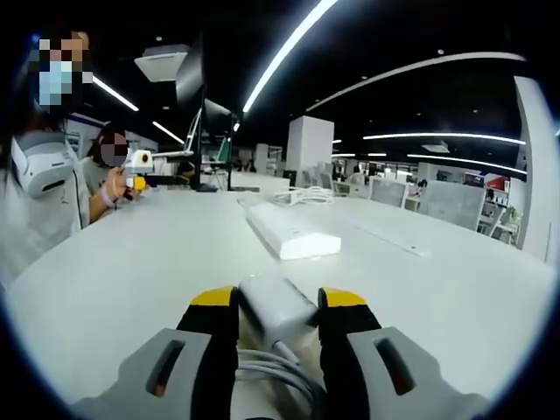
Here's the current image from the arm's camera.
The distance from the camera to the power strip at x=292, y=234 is 23.9 centimeters.
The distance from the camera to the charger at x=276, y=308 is 8.9 centimeters.
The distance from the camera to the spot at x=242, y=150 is 550.4 centimeters.
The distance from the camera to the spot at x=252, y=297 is 9.8 centimeters.
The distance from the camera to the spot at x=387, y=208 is 77.4 centimeters.
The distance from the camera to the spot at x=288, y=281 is 11.8 centimeters.
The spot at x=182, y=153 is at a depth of 83.8 centimeters.
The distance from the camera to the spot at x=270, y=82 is 325.6 centimeters.
